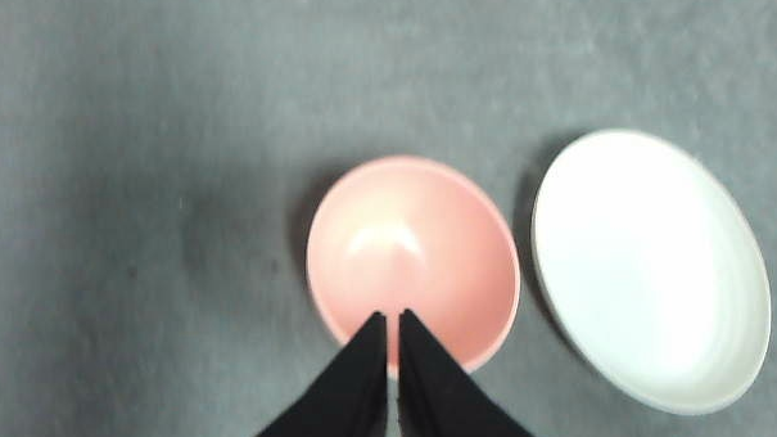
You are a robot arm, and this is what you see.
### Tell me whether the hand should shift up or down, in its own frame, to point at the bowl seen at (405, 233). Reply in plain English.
For pointing at the bowl seen at (405, 233), the required vertical shift in the gripper's own frame is down.

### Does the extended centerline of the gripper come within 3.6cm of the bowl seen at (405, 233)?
no

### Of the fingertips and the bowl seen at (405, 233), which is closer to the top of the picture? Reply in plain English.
The bowl seen at (405, 233) is nearer the top of the picture than the fingertips.

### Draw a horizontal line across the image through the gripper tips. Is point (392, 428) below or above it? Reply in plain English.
In the image, point (392, 428) is below the gripper tips.

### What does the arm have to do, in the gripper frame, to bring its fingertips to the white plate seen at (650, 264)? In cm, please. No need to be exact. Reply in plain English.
Move the gripper 19cm right, 13cm down and 28cm forward.

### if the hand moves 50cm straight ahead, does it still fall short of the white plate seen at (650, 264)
no

